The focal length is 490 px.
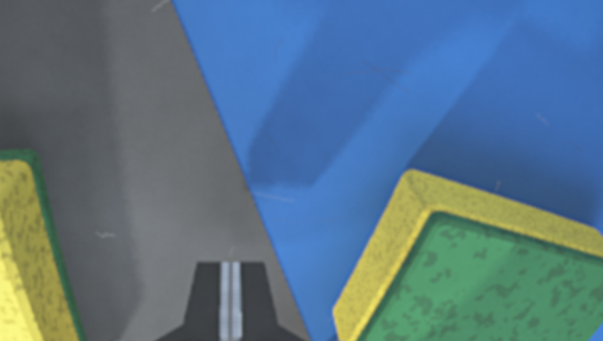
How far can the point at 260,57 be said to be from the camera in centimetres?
11.4

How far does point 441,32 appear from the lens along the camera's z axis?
0.116m

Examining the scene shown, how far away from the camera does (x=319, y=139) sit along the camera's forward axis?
12.6 cm

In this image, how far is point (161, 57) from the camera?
110 mm

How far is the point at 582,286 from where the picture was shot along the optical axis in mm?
127

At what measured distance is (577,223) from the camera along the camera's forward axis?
148mm

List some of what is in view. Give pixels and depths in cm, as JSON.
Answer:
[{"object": "sponge", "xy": [476, 288], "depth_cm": 12.0}]

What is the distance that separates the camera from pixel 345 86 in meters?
0.120

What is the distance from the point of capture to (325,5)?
11.0cm
